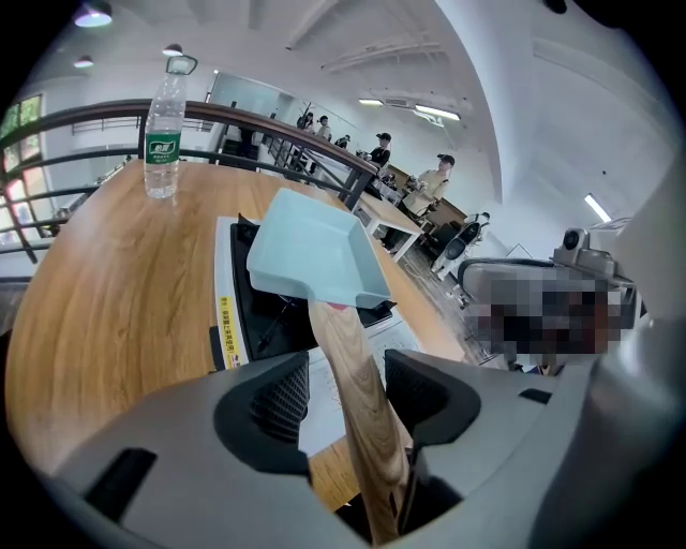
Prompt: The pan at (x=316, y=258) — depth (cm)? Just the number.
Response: 21.8

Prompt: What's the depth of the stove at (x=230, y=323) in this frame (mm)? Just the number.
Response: 132

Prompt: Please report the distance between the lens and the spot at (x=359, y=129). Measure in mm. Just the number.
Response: 4725

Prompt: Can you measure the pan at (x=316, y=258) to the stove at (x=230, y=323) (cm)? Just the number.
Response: 13.0

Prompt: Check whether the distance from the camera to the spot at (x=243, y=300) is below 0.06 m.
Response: nope

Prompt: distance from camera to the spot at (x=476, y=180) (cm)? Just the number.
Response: 283.5

